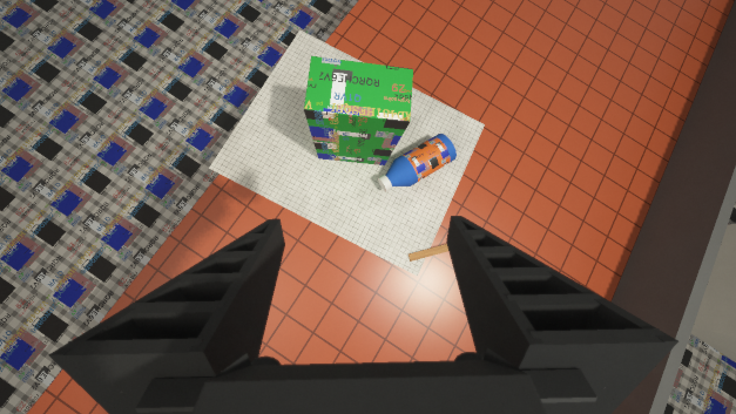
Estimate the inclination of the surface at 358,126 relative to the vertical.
0°
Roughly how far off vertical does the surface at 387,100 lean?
90°
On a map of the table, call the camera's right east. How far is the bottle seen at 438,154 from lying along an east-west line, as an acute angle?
31°
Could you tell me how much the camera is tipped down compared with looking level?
82°
